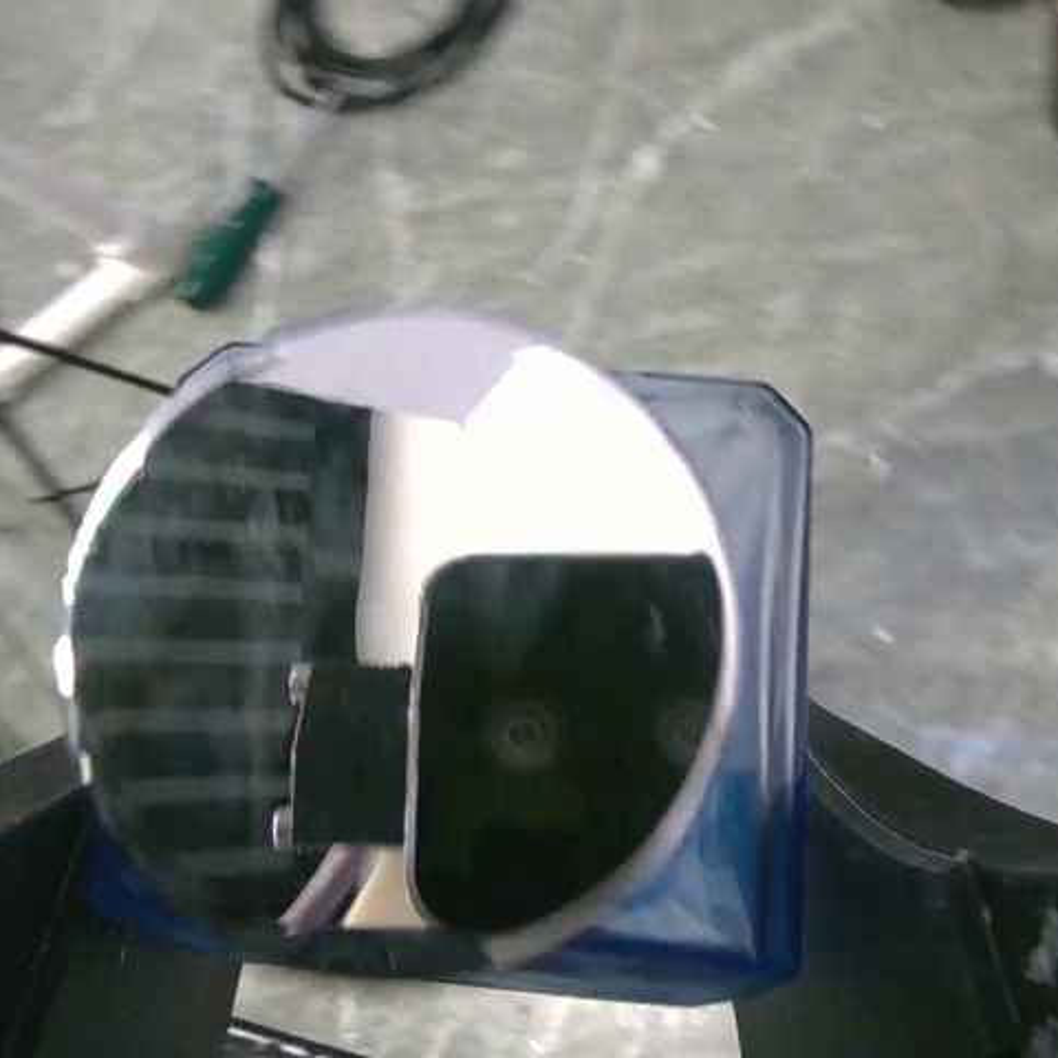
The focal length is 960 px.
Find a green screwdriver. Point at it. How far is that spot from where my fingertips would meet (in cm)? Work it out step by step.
Where the fingertips would meet: pixel (489, 645), depth ≈ 14.9 cm
Green screwdriver: pixel (219, 254), depth ≈ 55.2 cm
Ahead = object depth - fingertip depth = 55.2 - 14.9 = 40.3 cm
Right of the fingertips ≈ -17.2 cm
Down from the fingertips ≈ -17.5 cm
Total distance = √(ahead² + right² + down²) = √(40.3² + (-17.2)² + (-17.5)²) = 47.2 cm
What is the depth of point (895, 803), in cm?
7.9
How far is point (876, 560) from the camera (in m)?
0.38
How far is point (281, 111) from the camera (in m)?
0.58
